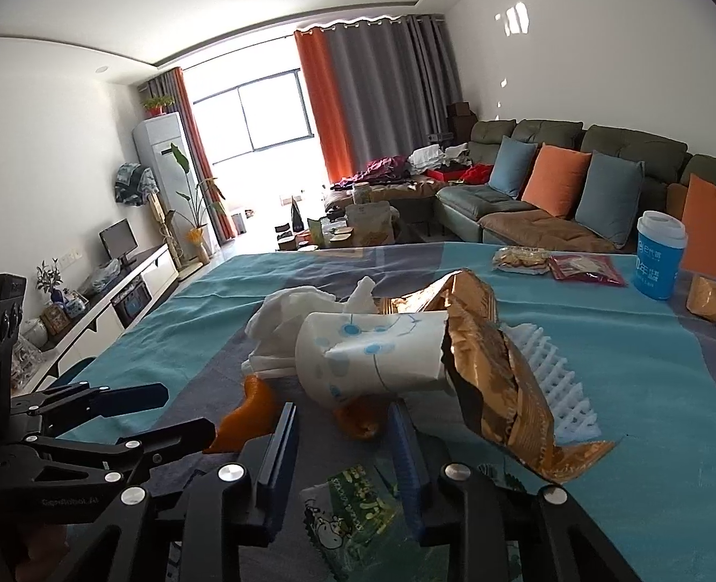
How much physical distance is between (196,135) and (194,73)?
3.039 feet

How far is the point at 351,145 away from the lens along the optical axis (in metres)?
3.420

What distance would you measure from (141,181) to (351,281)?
10.452ft

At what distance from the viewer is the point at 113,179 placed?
93.00 inches

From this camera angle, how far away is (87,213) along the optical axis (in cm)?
197.9

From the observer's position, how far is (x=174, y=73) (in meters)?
2.719

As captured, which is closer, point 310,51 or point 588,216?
point 588,216

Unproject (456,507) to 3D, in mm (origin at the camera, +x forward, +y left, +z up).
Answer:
(62, -24, -49)

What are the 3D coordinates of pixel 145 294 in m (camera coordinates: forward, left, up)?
(2.161, 1.623, 0.019)

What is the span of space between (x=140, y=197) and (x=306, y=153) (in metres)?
2.063

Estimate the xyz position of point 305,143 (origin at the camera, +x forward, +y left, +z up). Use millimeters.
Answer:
(3791, 627, 1852)

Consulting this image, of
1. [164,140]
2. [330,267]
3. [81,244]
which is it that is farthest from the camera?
[164,140]

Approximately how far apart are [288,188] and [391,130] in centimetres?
150.4

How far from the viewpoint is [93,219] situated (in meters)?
2.057

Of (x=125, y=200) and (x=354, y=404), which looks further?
(x=125, y=200)

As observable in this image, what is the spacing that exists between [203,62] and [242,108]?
83.2cm

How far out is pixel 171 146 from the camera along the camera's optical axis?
273.7cm

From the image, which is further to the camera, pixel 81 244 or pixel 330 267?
pixel 81 244

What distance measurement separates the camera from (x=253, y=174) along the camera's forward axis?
12.793ft

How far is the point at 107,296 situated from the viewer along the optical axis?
1.731m

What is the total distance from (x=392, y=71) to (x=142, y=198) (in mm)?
2879

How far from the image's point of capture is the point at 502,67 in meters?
2.229

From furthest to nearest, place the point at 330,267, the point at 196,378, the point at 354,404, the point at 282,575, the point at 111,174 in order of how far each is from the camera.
the point at 111,174 → the point at 330,267 → the point at 196,378 → the point at 354,404 → the point at 282,575
